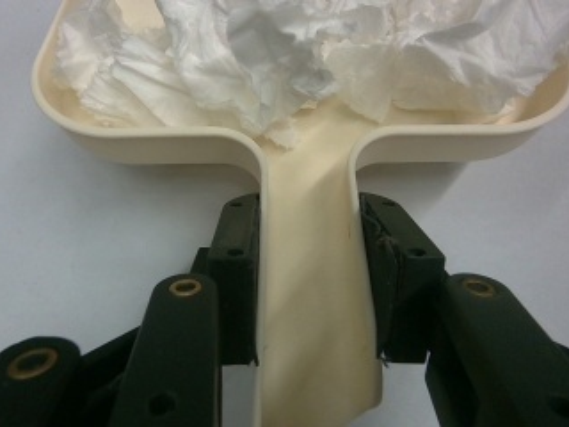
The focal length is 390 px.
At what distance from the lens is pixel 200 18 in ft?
0.307

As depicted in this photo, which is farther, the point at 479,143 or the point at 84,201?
the point at 84,201

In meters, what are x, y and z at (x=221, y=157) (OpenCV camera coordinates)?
(-0.017, -0.015, 0.105)

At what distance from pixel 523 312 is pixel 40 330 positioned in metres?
0.137

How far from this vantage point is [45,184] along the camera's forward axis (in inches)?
6.02

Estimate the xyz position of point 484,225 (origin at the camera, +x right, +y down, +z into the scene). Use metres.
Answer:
(0.075, 0.004, 0.148)

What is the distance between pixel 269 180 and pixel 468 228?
87 millimetres

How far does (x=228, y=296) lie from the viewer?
7.3 centimetres

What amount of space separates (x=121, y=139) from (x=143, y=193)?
0.198 feet

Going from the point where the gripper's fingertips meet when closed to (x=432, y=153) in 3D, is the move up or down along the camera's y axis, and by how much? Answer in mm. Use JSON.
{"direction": "up", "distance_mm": 23}

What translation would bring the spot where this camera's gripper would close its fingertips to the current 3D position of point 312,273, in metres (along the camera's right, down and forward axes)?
(0.000, 0.008, -0.020)

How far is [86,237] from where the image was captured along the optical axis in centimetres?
14.1

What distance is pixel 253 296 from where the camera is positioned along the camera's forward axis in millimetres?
73

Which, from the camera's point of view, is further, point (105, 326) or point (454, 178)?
point (454, 178)

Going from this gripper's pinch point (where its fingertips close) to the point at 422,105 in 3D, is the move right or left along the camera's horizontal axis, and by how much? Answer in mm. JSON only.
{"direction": "right", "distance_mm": 33}

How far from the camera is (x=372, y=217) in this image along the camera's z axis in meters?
0.087

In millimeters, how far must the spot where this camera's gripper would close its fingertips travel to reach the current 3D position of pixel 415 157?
38

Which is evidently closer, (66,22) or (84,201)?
(66,22)

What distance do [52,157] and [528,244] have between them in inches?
7.59

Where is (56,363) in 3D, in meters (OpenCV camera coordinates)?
(-0.033, 0.022, 0.055)

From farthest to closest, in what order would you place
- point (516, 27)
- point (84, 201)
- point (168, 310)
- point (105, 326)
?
point (84, 201)
point (105, 326)
point (516, 27)
point (168, 310)

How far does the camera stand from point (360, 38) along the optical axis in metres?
0.105

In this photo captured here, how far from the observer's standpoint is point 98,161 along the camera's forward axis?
0.159m

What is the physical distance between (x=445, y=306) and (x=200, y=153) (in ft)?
0.228

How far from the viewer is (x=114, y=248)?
140 millimetres

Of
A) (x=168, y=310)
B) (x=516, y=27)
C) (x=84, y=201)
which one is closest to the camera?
(x=168, y=310)

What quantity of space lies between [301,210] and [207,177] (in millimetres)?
68
